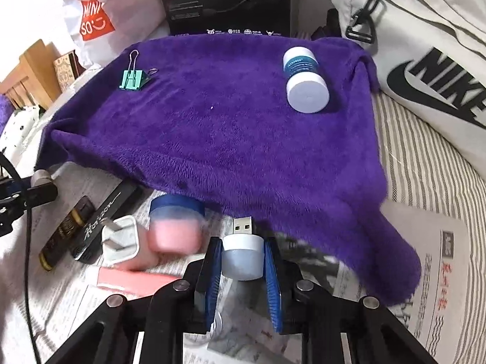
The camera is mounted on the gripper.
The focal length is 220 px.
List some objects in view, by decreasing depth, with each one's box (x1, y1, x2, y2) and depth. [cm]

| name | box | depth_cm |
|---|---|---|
| green binder clip | [119, 50, 151, 90] | 22.7 |
| purple towel | [38, 35, 421, 305] | 18.6 |
| white pill bottle | [283, 47, 330, 113] | 16.2 |
| pink jar with blue lid | [148, 194, 206, 256] | 12.2 |
| pink tube | [86, 266, 180, 297] | 11.1 |
| white power adapter | [101, 215, 159, 271] | 10.8 |
| white power adapter | [222, 217, 264, 281] | 10.7 |

